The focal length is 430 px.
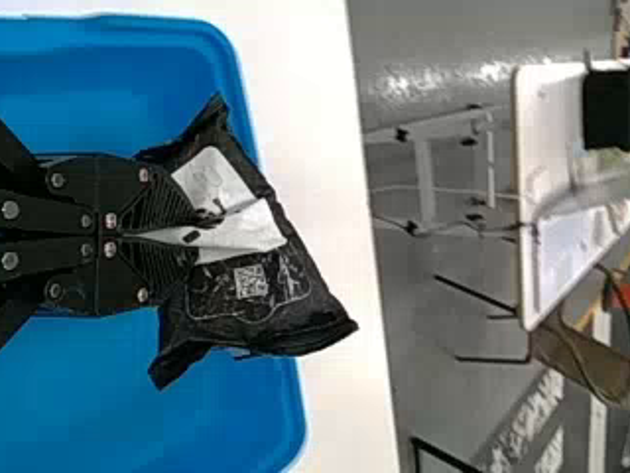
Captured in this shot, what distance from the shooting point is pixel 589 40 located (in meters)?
3.11

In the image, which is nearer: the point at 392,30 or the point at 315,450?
the point at 315,450

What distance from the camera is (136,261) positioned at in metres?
0.16

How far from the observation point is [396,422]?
1906mm

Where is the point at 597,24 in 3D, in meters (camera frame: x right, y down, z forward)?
(2.184, -1.639, 3.183)

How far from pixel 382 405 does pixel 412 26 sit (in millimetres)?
1594

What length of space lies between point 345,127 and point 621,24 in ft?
14.07

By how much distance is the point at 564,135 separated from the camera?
3.307ft

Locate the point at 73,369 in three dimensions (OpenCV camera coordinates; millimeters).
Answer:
(-161, 89, 288)

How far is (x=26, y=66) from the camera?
0.22m

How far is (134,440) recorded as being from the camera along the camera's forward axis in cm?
32.2

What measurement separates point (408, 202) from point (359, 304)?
1.37 m

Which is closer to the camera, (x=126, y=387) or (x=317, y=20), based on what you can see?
(x=126, y=387)

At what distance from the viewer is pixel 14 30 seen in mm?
198

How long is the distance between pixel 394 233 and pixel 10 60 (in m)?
1.62

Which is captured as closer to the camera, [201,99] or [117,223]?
[117,223]

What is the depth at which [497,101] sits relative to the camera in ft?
7.34
